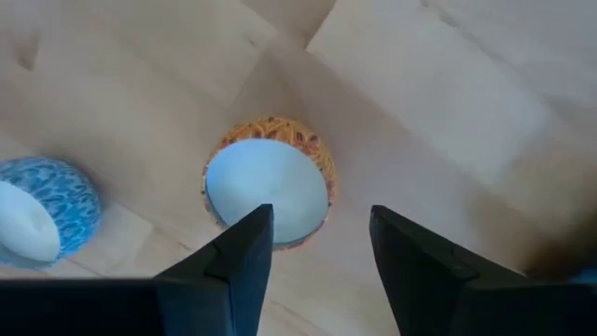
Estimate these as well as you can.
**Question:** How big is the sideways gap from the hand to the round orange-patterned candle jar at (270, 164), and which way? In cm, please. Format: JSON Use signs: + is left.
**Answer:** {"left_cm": 2.2}

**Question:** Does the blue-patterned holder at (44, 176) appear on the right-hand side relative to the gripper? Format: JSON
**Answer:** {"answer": false}

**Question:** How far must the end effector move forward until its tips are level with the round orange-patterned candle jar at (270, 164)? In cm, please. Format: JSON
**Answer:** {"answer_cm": 2.5}

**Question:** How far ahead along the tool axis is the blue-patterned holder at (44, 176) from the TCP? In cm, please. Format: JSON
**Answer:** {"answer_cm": 4.9}

